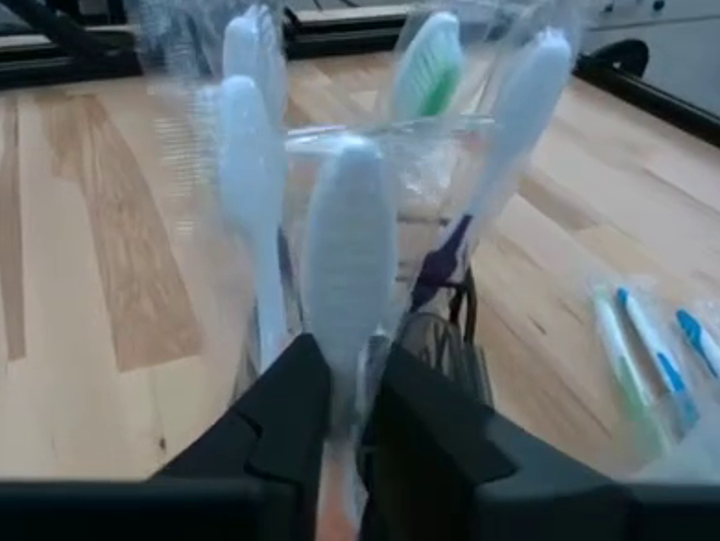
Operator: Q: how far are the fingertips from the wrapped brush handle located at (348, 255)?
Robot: 2.7 centimeters
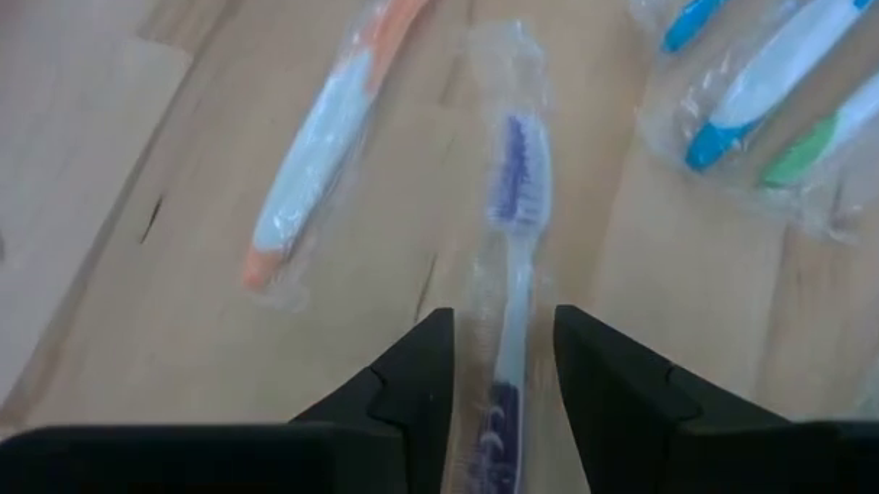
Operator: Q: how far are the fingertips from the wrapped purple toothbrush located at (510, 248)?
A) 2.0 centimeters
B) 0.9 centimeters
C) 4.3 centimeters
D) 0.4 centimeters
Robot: A) 2.0 centimeters
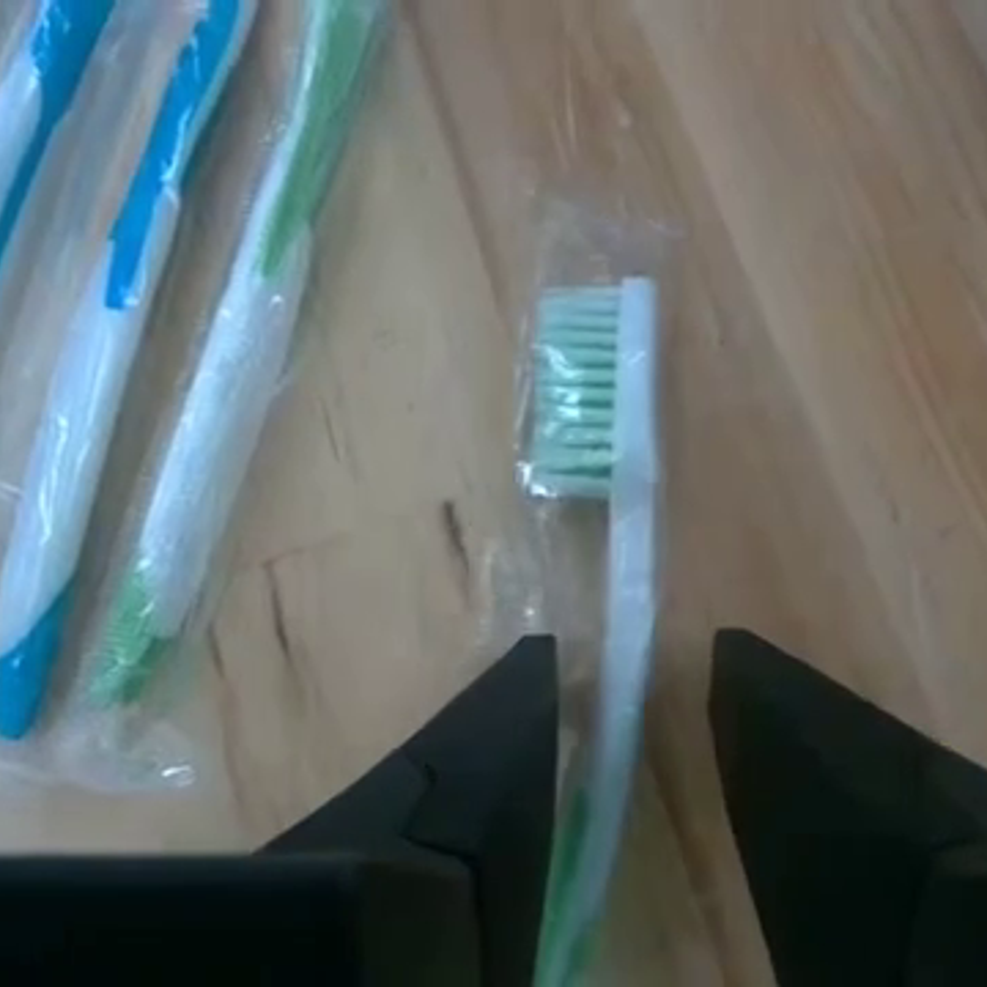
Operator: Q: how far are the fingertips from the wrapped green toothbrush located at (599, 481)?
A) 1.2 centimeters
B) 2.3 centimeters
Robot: B) 2.3 centimeters
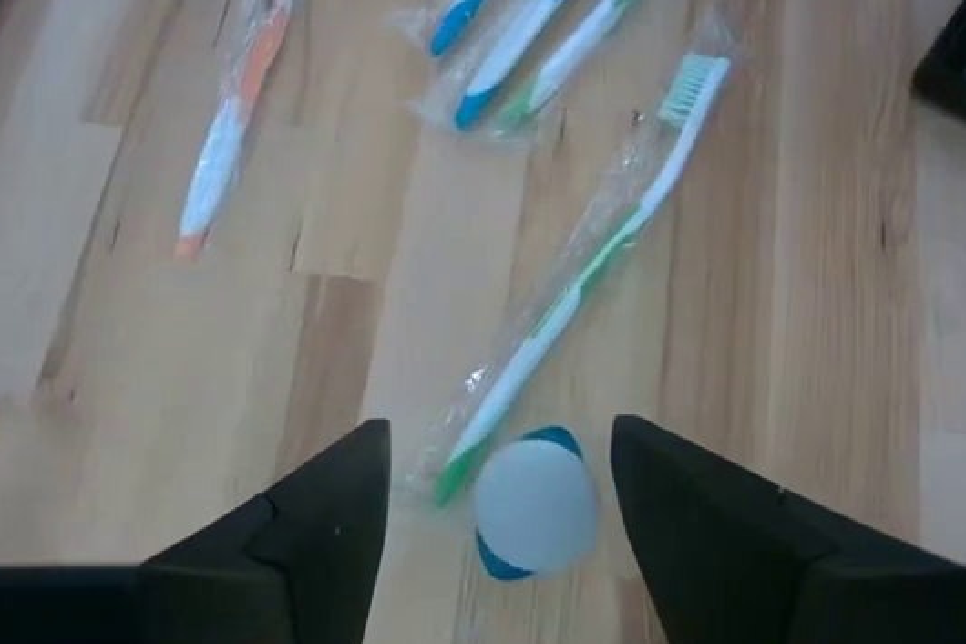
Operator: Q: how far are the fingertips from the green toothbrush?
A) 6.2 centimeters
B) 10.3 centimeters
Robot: B) 10.3 centimeters
